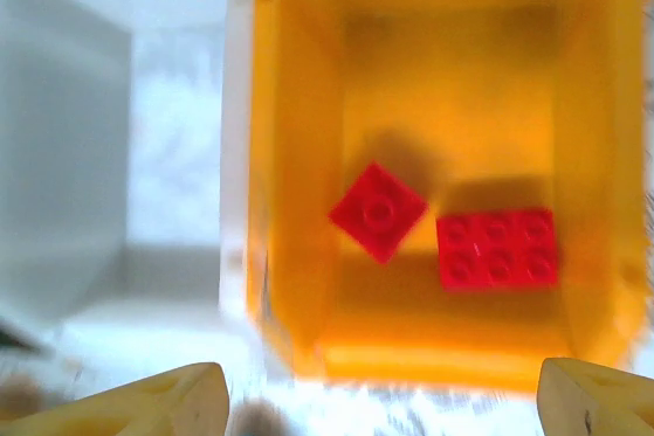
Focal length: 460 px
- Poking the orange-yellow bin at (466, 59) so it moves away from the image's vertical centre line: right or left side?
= left
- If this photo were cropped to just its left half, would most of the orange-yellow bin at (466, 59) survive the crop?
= no
